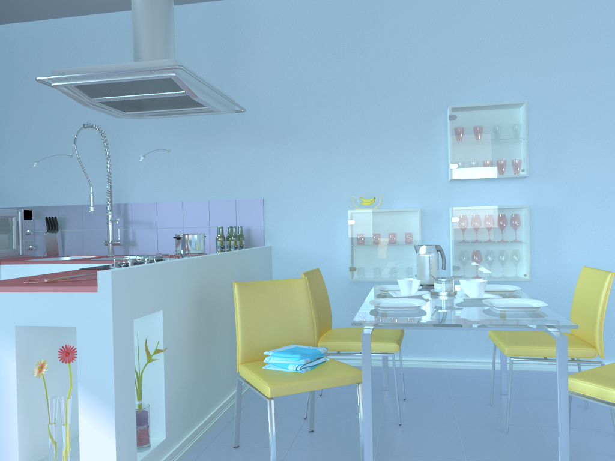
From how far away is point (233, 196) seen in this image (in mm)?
3675

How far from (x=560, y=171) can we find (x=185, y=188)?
2.46m

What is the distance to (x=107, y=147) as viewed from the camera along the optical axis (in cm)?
369

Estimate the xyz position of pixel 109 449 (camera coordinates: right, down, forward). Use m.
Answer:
(-0.63, 0.70, 1.70)

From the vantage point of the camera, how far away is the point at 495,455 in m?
2.12

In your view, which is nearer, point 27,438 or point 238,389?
point 27,438

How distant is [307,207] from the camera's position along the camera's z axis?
358cm

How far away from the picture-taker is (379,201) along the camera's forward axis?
348 cm

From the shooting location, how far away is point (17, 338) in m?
1.77

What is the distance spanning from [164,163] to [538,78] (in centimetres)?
253

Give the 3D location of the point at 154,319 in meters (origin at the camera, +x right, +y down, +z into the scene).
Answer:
(-0.59, 0.34, 2.04)

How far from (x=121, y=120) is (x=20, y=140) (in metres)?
0.83

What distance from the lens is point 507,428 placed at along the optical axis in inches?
91.9

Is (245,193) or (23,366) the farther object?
(245,193)

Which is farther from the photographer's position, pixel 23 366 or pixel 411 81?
pixel 411 81

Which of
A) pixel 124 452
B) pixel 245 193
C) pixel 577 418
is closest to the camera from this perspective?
pixel 124 452

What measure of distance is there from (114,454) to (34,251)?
273cm

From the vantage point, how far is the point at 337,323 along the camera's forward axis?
3546 millimetres

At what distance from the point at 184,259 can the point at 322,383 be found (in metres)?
0.81

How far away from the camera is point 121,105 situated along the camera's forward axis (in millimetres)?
2719

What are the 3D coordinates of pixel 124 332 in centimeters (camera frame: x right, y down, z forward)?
(-61, 34, 176)

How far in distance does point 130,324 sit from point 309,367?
0.68 meters

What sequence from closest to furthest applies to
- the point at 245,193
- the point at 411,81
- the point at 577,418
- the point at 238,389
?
1. the point at 238,389
2. the point at 577,418
3. the point at 411,81
4. the point at 245,193
